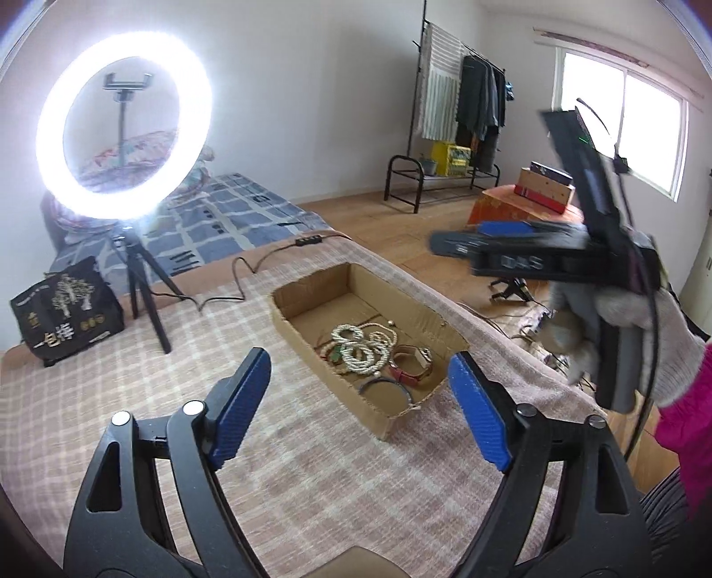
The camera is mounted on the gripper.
Point <252, 444> sits 25 centimeters from the camera.
Of point <130, 229> and point <364, 145>, the one farther from the camera is point <364, 145>.
Ranking point <222, 90> and point <354, 357> by depth, the farther comes out as point <222, 90>.
Point <272, 133> has a depth from the camera of 147 centimeters.
From where the picture was taken, point <301, 330> is about 41 centimeters away.
The real-world distance between point <272, 133> and point <301, 330> is approximately 152 centimeters.
In the real scene, point <252, 444> and point <354, 357> are separated by 18 centimeters, point to point.
